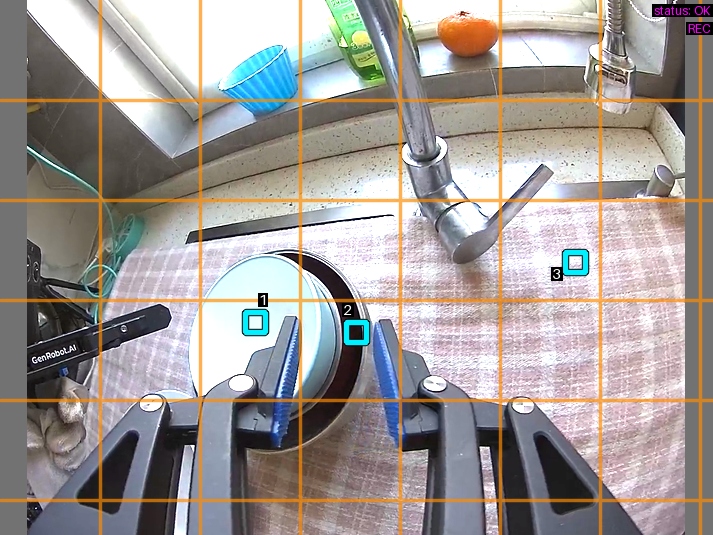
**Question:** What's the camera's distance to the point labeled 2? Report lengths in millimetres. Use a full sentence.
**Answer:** The point labeled 2 appears at a camera distance of 173 mm.

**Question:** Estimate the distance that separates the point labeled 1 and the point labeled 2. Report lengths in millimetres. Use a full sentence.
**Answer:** Between the point labeled 1 and the point labeled 2, the distance is 70 mm.

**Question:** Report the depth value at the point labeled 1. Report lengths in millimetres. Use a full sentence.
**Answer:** The distance between the lens and the point labeled 1 is 192 mm.

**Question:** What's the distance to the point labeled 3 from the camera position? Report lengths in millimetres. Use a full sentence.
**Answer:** The camera sees the point labeled 3 at a depth of 201 mm.

